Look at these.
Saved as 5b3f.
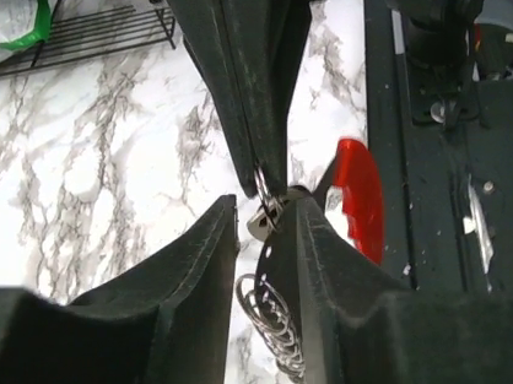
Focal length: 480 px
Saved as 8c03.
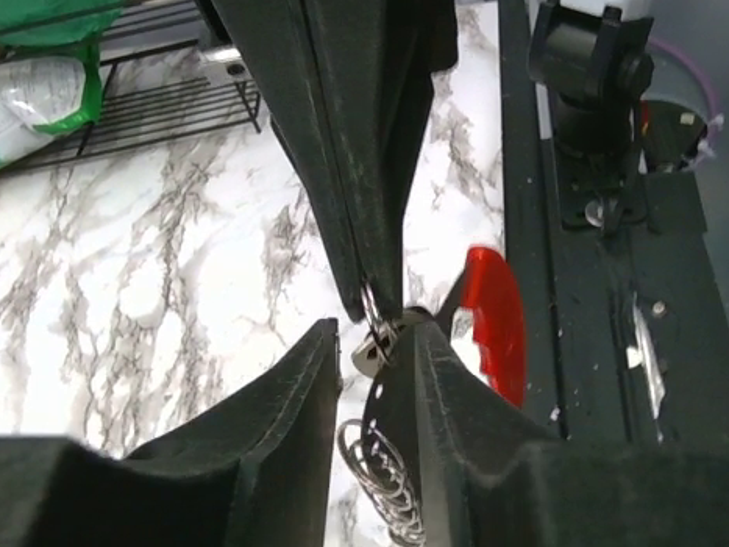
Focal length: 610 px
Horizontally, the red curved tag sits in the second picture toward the right.
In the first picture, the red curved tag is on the right.
